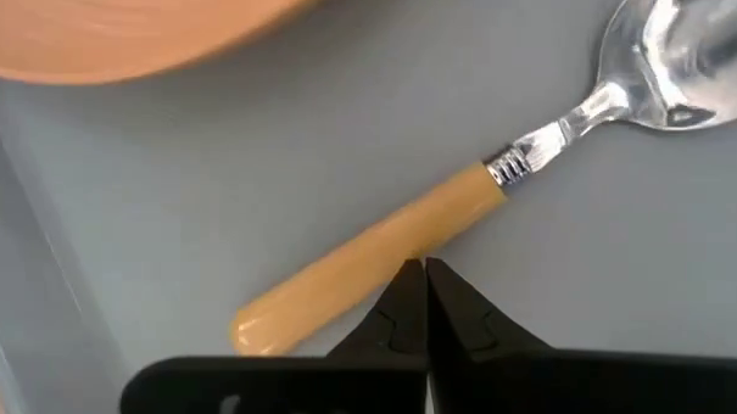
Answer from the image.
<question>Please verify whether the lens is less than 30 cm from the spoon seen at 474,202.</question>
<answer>Yep</answer>
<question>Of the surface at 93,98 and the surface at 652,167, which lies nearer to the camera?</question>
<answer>Looking at the surface at 93,98 and the surface at 652,167, the camera sits closer to the surface at 652,167.</answer>
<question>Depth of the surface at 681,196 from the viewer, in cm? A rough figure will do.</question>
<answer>The estimated depth of the surface at 681,196 from the camera is 10 cm.</answer>
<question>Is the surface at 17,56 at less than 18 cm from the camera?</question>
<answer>Yep</answer>
